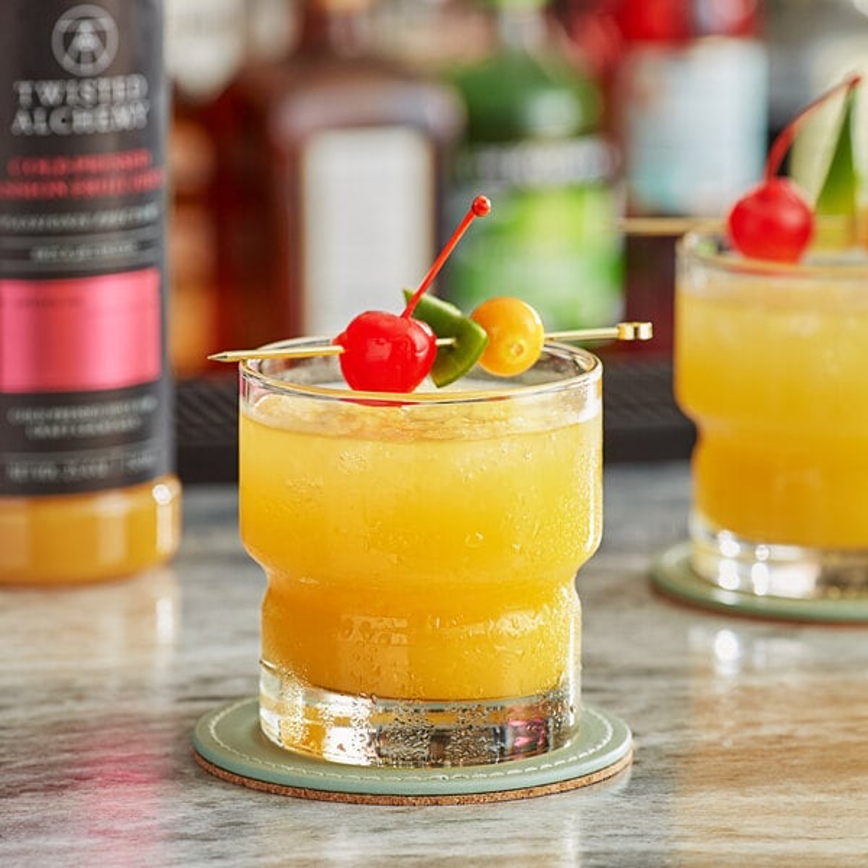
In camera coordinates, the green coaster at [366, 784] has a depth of eighty-seven centimetres.
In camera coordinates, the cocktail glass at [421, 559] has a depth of eighty-seven centimetres.
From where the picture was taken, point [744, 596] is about one hundred four centimetres away.
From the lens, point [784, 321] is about one hundred three centimetres away.
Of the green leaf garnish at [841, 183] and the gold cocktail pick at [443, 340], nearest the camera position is the gold cocktail pick.
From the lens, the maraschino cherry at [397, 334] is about eighty-six centimetres away.
